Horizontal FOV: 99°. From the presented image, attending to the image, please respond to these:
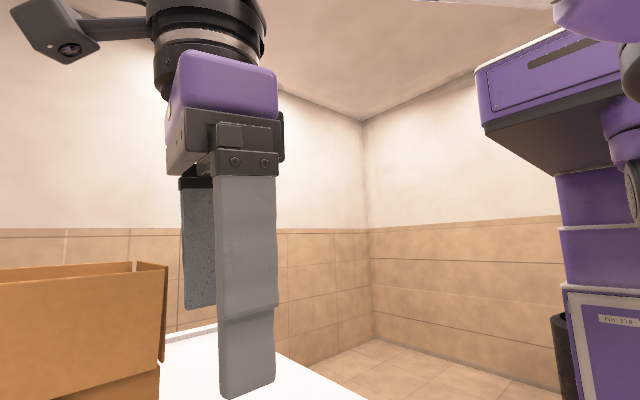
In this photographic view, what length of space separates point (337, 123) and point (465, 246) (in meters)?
1.86

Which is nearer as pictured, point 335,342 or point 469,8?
point 469,8

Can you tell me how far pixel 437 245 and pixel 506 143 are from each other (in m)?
2.22

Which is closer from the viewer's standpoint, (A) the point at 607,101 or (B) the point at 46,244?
(A) the point at 607,101

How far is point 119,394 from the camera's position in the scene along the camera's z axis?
0.20 meters

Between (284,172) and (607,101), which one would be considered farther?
(284,172)

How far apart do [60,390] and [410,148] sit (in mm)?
3069

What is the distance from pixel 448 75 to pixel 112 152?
110.32 inches

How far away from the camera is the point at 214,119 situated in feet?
0.41

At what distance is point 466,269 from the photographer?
7.989ft

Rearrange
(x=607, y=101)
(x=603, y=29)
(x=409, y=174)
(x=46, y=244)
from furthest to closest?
1. (x=409, y=174)
2. (x=46, y=244)
3. (x=607, y=101)
4. (x=603, y=29)

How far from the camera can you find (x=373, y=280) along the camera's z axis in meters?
3.19

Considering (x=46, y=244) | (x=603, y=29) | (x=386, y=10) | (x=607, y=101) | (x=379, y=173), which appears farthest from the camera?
(x=379, y=173)

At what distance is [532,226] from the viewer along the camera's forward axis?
2.10m

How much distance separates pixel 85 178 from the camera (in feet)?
5.38

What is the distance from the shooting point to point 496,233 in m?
2.28

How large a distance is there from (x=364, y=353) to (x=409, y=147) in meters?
2.17

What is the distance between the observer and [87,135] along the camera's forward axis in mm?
1672

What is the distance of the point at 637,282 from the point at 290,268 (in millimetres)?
2120

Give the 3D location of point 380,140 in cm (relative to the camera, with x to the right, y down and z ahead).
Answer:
(72.0, -70.8, 325.4)

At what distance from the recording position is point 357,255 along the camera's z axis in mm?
3110

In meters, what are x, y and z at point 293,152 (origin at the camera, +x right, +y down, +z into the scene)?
(-0.262, -0.470, 2.705)

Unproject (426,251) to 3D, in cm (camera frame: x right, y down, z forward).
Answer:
(106.2, 51.4, 272.7)
